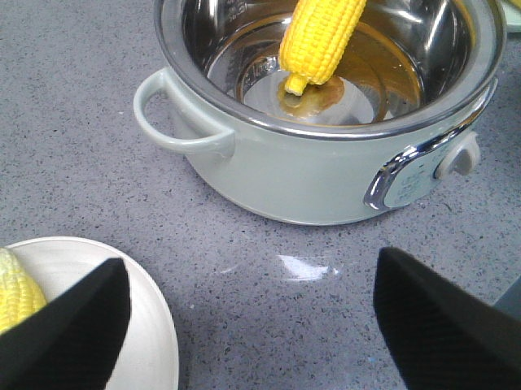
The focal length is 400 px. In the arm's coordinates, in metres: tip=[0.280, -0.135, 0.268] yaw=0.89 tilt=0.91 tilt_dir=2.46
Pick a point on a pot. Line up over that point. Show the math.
Pot: pixel (344, 153)
Where the gripper would land: (247, 360)
Error right in the picture ~ 0.055 m
Error up in the picture ~ 0.096 m
Picture right, in the arm's axes = (cos(yaw), sin(yaw)) = (cos(0.89), sin(0.89)) = (0.629, 0.777)
Picture up, in the arm's axes = (-sin(yaw), cos(yaw)) = (-0.777, 0.629)
Move = error right * picture right + error up * picture up = 0.055 * (0.629, 0.777) + 0.096 * (-0.777, 0.629) = (-0.040, 0.103) m
Goal = tip + move = (0.280, -0.135) + (-0.040, 0.103) = (0.240, -0.032) m
Distance to move = sqrt((-0.040)**2 + 0.103**2) = 0.110 m
Already lined up (within 0.02 m)? 0.110 >= 0.02, so no
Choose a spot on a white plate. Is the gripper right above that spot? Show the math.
White plate: pixel (57, 262)
Where the gripper would land: (247, 360)
Error right in the picture ~ -0.145 m
Error up in the picture ~ 0.066 m
Picture right, in the arm's axes = (cos(yaw), sin(yaw)) = (cos(0.89), sin(0.89)) = (0.629, 0.777)
Picture up, in the arm's axes = (-sin(yaw), cos(yaw)) = (-0.777, 0.629)
Move = error right * picture right + error up * picture up = -0.145 * (0.629, 0.777) + 0.066 * (-0.777, 0.629) = (-0.142, -0.071) m
Goal = tip + move = (0.280, -0.135) + (-0.142, -0.071) = (0.138, -0.206) m
Distance to move = sqrt((-0.142)**2 + (-0.071)**2) = 0.159 m
Lined up (within 0.02 m)? 0.159 >= 0.02, so no
